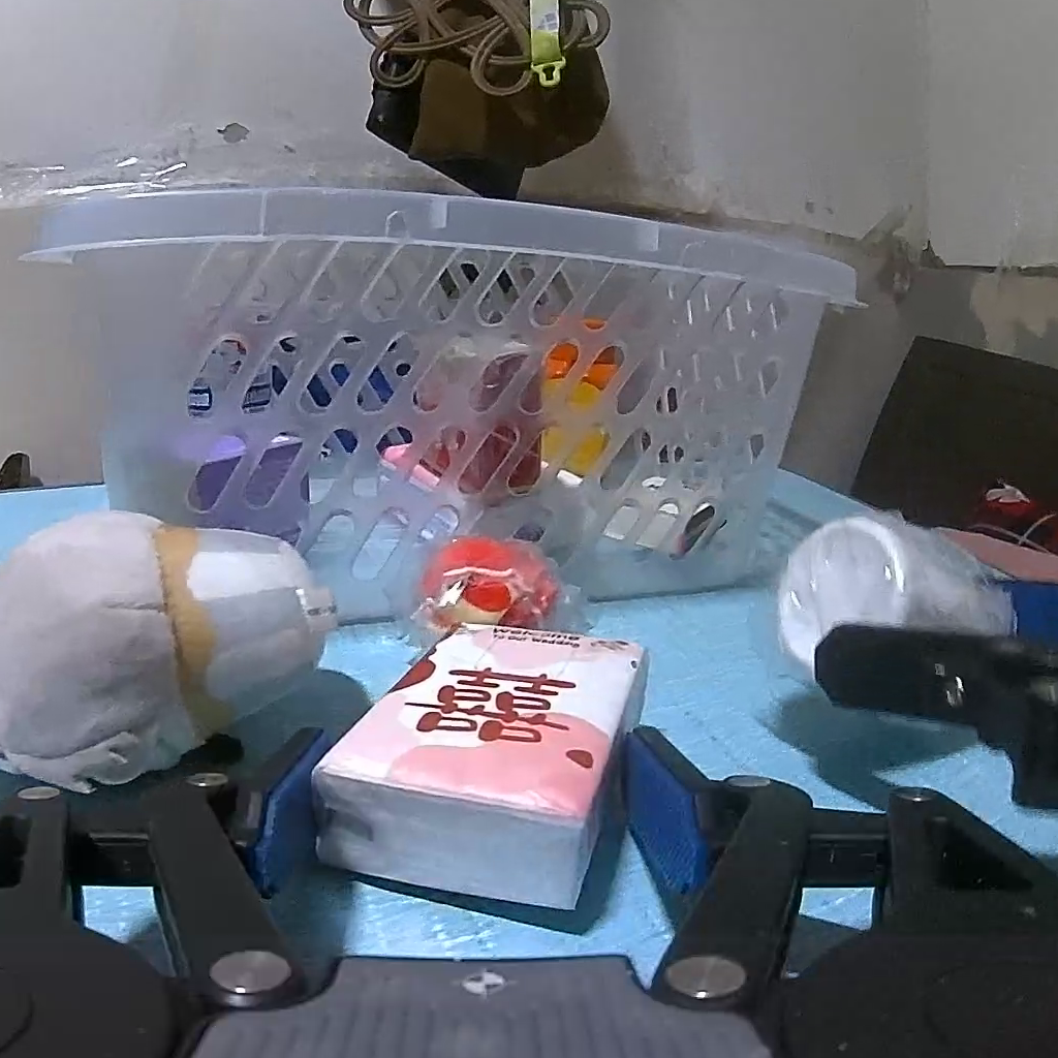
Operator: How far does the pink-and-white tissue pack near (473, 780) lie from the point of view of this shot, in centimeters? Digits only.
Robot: 12.3
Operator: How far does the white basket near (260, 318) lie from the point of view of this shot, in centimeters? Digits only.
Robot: 18.9
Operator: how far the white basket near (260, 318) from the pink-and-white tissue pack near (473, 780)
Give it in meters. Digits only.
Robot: 0.132
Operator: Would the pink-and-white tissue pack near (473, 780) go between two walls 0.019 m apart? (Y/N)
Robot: N
